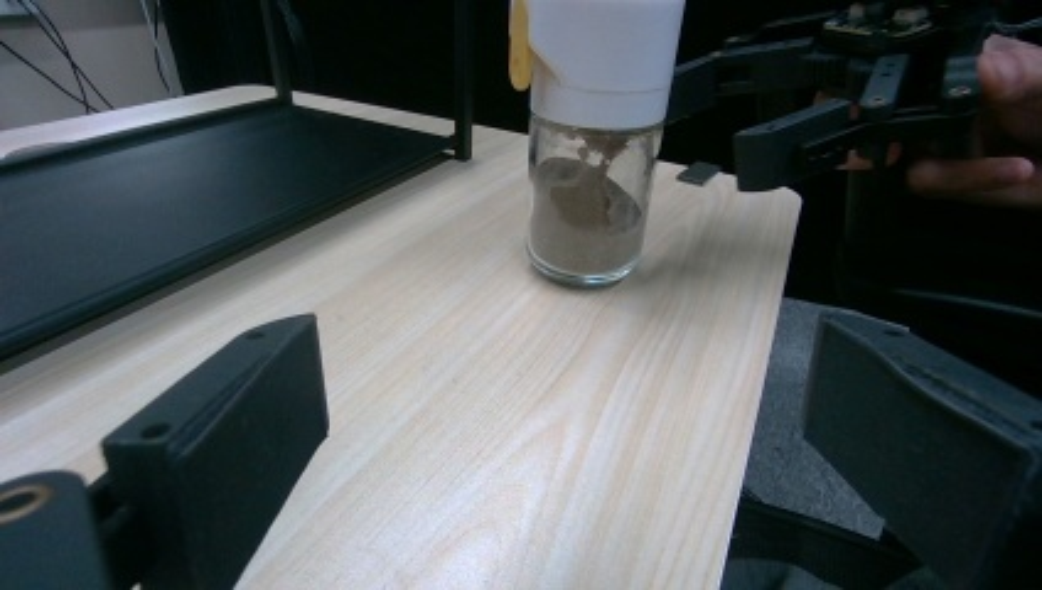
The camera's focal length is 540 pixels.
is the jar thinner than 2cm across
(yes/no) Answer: No
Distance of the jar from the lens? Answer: 21.4cm
